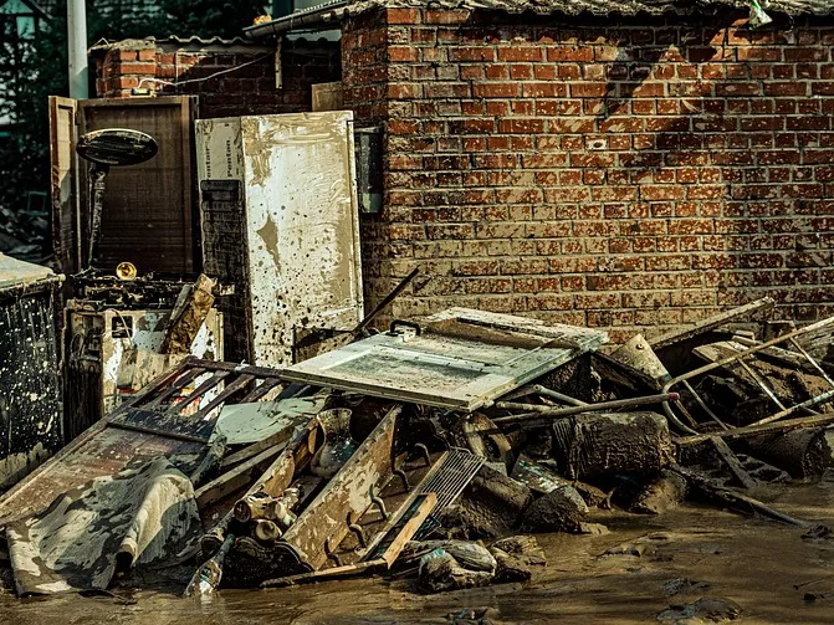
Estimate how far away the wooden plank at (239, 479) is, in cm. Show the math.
Opposite edges: (196, 499), (284, 447)
Real size ≈ 45.2 cm
Size in pixels = sqrt((284 - 196)^2 + (499 - 447)^2) = 102 px
Focal length ≈ 1270 px
Distance from the camera = focal length * real size / size in pixels = 1270 * 45.2 / 102 = 562.8 cm
